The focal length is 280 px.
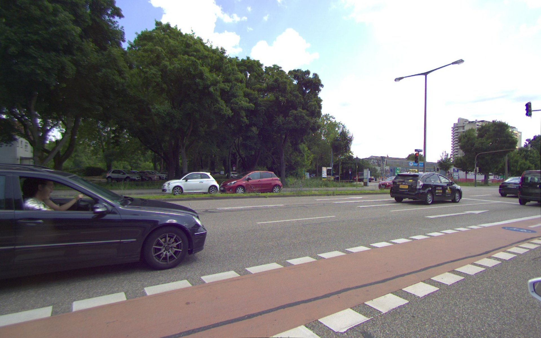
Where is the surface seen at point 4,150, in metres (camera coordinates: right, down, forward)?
(-38.33, -2.82, 39.65)

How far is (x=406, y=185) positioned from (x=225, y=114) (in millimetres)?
14503

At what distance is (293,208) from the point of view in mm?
10295

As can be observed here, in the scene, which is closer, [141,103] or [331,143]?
[141,103]

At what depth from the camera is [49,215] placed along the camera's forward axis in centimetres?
333

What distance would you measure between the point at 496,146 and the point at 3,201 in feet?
214

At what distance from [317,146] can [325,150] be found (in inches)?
128

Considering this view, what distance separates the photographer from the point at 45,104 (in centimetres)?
2000

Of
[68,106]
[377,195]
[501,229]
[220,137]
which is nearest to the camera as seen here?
[501,229]

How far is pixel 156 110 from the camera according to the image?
19.3 meters

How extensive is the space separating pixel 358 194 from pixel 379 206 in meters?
5.73

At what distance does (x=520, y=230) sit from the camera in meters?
7.42

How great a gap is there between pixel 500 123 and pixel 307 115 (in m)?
45.8

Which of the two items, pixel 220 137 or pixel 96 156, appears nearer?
pixel 220 137

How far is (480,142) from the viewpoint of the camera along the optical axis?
5150 cm

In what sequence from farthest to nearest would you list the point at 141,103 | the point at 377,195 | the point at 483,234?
1. the point at 141,103
2. the point at 377,195
3. the point at 483,234

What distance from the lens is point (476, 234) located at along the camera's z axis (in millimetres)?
6701

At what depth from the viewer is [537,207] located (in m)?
12.7

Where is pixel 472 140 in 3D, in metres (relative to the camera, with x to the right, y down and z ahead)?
(37.44, -5.50, 52.09)

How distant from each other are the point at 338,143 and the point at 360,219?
25.5 meters

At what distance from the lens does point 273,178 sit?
17.3 meters

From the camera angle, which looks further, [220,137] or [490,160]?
[490,160]

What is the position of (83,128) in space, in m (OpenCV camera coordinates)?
(-23.52, -5.09, 34.50)
